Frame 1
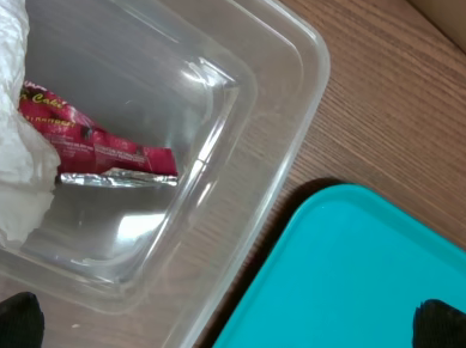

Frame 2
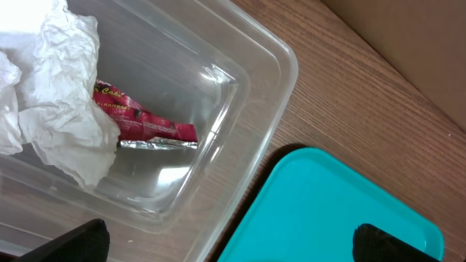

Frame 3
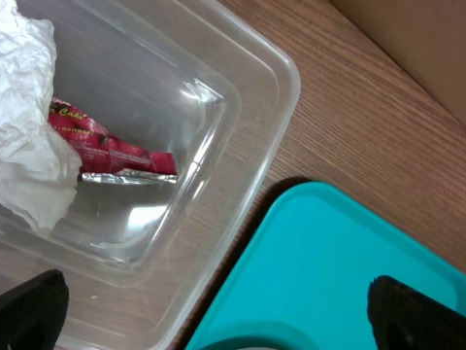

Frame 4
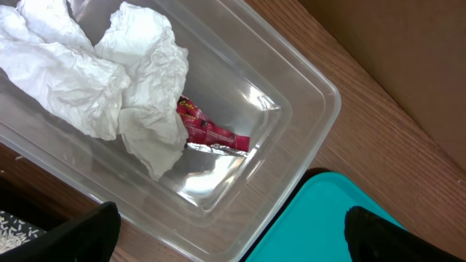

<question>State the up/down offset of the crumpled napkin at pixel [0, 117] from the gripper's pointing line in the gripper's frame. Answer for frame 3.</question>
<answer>Up by 0.8 in</answer>
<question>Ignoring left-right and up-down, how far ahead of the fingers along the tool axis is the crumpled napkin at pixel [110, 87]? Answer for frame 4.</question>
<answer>~6.0 in</answer>
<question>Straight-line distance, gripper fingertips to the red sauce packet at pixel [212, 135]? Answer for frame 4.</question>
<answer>~6.5 in</answer>
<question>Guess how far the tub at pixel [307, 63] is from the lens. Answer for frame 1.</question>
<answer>~6.8 in</answer>
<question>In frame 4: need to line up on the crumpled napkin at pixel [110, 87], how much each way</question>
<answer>Left by 4.7 in, up by 0.4 in</answer>
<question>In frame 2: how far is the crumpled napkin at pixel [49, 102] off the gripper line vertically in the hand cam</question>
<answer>Up by 0.6 in</answer>
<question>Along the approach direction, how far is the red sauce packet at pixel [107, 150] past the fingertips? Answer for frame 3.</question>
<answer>~5.3 in</answer>
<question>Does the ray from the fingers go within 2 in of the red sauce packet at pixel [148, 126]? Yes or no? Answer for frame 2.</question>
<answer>No</answer>
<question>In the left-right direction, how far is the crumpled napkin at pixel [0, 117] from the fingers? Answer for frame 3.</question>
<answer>Left by 5.2 in</answer>
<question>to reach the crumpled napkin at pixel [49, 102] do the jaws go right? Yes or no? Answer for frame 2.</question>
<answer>No</answer>
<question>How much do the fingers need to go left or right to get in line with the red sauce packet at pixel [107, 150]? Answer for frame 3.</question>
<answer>Left by 3.1 in</answer>
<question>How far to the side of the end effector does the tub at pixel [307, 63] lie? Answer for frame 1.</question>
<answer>Right by 1.4 in</answer>
